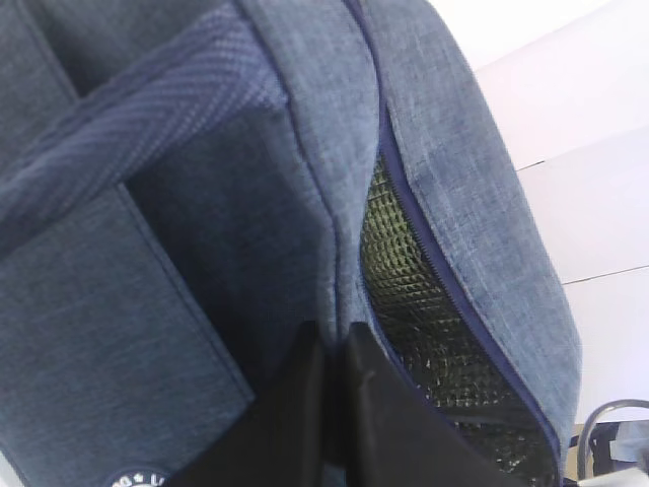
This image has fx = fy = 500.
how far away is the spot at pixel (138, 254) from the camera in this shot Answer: It's roughly 4.2 inches from the lens.
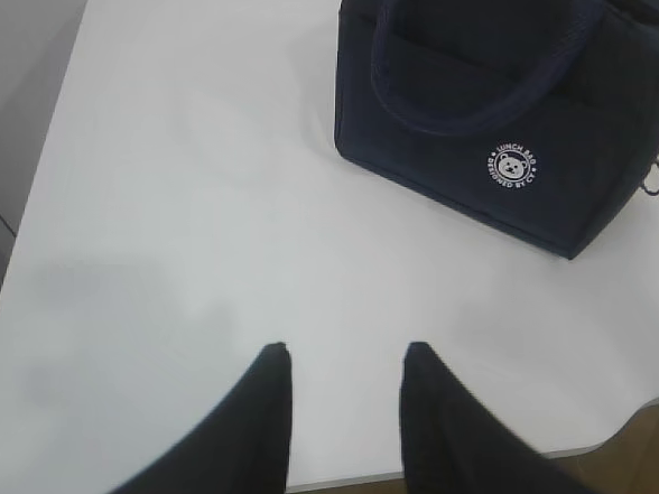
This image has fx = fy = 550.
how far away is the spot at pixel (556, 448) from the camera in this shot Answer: It's roughly 12.9 inches from the lens.
